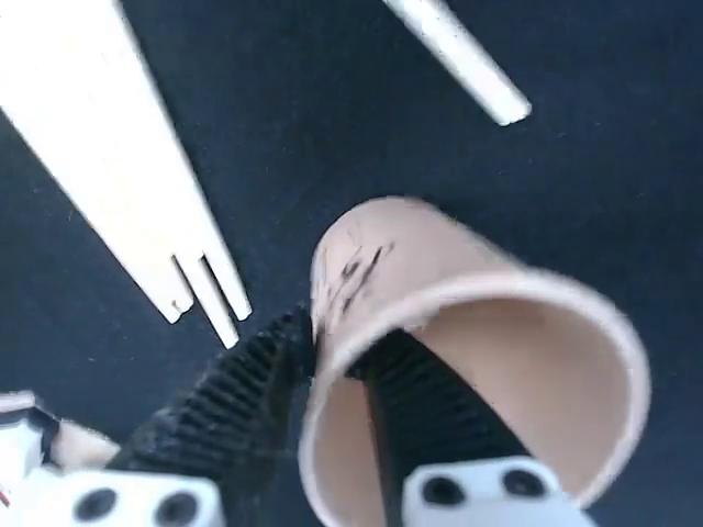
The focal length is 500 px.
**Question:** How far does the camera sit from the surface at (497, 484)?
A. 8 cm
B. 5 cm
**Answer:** A

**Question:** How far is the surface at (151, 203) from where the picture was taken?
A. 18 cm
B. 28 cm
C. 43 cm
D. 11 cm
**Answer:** A

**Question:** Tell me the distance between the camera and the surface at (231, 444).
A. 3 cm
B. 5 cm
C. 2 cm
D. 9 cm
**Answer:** D

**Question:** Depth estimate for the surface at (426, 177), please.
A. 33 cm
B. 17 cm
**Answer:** B

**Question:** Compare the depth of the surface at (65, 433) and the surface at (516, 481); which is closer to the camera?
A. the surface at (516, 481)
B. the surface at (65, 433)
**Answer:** A

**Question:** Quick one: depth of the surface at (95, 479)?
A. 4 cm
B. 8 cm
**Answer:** B

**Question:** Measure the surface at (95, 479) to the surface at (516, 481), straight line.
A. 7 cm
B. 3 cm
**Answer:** A

